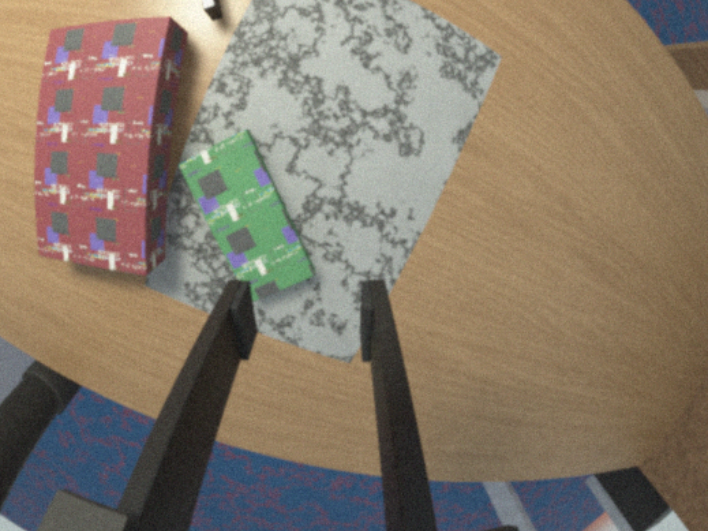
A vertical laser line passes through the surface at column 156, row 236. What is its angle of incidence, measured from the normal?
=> 90 deg
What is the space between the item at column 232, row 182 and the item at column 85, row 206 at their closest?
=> 1.7 cm
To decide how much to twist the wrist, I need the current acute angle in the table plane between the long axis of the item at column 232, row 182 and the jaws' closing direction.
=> 68 deg
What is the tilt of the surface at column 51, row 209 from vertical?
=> 90 deg
